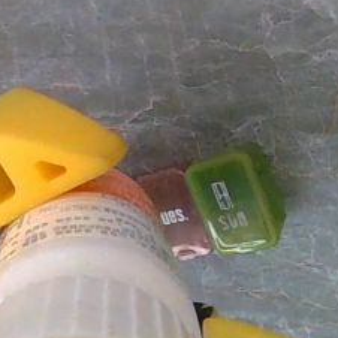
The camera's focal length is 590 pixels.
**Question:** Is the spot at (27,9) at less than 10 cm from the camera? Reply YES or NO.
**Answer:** NO

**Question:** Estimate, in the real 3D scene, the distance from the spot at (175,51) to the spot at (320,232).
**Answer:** Somewhere around 97 mm.

